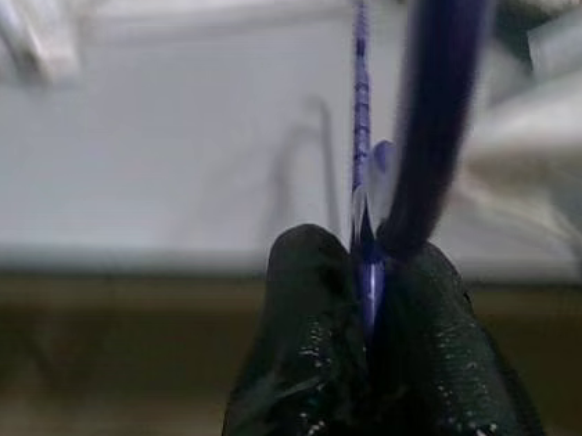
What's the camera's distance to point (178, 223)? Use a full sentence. Point (178, 223) lies at roughly 10.3 inches from the camera.
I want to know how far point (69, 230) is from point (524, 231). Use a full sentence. The distance separating point (69, 230) and point (524, 231) is roughly 8.2 inches.
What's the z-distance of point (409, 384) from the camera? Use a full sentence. The estimated depth of point (409, 384) from the camera is 2.4 inches.
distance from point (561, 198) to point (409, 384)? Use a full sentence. A straight line from point (561, 198) to point (409, 384) would be 8.0 inches long.
